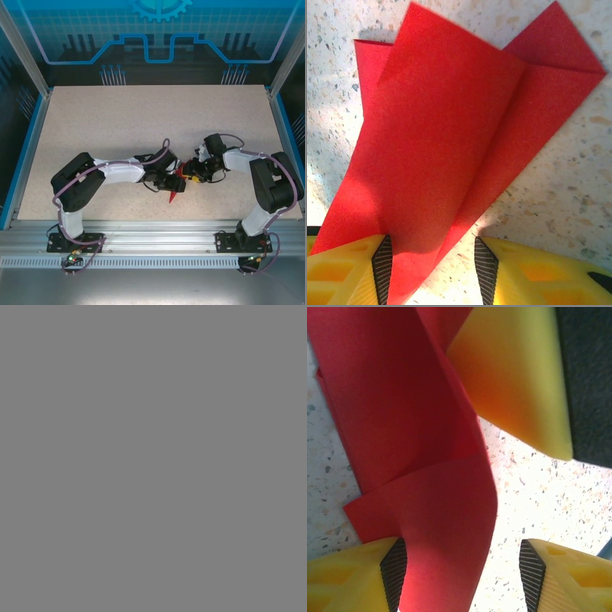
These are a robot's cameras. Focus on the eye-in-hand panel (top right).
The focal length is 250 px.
Looking at the wrist camera feed, what's the up/down separation between the paper plane @ (443, 140) and the gripper's pointing line? Reply in plain English. -> You need 4.6 centimetres up.
From this vantage point, how far off is the paper plane @ (443, 140)? Reply in plain English. -> About 6.7 centimetres.
Sideways, where's the paper plane @ (443, 140) compared to the fingertips? Reply in plain English. -> Looks like 0.2 centimetres right.
